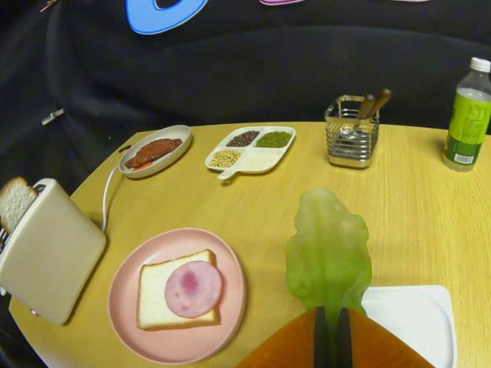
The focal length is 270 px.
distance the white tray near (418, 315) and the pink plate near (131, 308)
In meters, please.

Approximately 0.352 m.

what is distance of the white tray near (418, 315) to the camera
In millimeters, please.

Approximately 191 mm.

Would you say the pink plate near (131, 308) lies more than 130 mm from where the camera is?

Yep.

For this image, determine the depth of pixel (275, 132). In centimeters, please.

Approximately 58.2 cm.

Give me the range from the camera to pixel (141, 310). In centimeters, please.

Approximately 28.0 cm.

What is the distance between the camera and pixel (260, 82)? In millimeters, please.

Approximately 641 mm.

